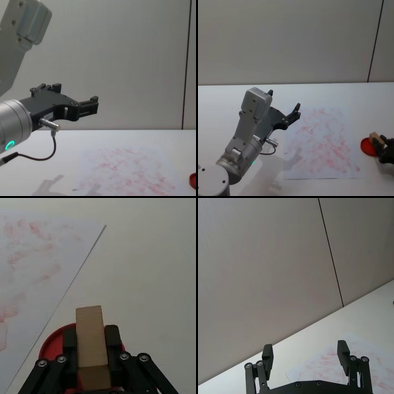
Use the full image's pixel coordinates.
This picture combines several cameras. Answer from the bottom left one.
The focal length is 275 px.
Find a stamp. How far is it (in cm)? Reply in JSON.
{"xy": [91, 343], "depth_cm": 15.6}
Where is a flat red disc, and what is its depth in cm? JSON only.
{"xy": [50, 343], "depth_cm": 21.1}
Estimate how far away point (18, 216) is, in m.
0.381
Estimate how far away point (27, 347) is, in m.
0.214
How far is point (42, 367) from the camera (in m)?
0.139
